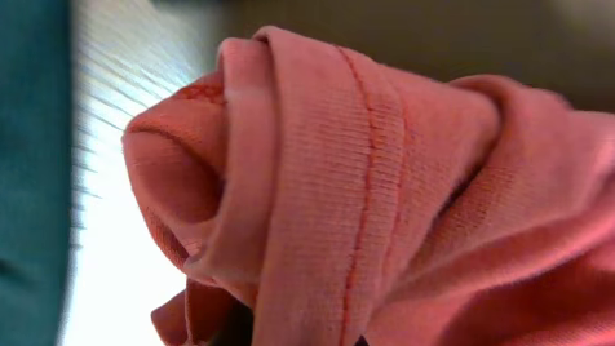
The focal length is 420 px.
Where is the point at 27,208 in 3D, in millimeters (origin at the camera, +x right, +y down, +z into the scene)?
(-90, 11, 130)

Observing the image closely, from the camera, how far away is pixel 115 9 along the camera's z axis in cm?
11.9

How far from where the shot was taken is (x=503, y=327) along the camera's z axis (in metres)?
0.14

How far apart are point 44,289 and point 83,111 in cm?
6.5

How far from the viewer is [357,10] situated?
0.13 m

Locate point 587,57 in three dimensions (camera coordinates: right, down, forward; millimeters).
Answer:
(93, -38, 141)

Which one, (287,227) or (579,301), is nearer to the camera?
(287,227)

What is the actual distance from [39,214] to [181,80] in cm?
6.4

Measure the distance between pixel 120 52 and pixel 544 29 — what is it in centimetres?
13.4

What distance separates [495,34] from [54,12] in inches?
5.15

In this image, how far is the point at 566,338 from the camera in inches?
5.42

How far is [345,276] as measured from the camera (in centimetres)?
6.8

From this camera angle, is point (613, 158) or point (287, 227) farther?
point (613, 158)

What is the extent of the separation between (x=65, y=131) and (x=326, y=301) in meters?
0.10

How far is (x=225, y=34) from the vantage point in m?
0.12

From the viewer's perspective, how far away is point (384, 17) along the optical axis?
12.9cm

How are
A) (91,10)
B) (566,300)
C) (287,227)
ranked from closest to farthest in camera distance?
1. (287,227)
2. (91,10)
3. (566,300)

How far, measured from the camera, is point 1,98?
11.6 centimetres

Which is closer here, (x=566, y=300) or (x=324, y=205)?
(x=324, y=205)

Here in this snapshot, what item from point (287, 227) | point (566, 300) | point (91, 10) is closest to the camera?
point (287, 227)

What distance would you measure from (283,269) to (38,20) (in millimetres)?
96

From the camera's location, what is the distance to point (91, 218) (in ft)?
0.46

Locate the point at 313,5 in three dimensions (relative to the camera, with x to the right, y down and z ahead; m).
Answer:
(0.002, -0.051, 0.125)
